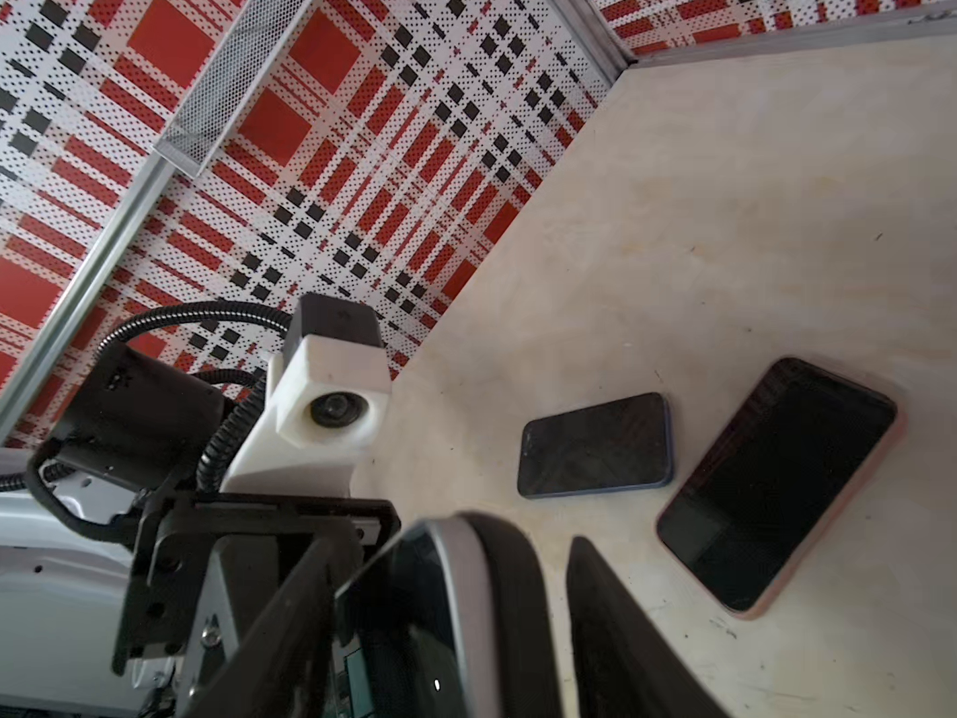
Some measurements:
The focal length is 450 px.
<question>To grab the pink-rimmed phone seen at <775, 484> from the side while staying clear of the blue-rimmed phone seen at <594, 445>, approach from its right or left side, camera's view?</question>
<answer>right</answer>
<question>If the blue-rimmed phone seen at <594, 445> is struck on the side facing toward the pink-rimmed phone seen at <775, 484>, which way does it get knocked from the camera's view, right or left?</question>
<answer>left</answer>
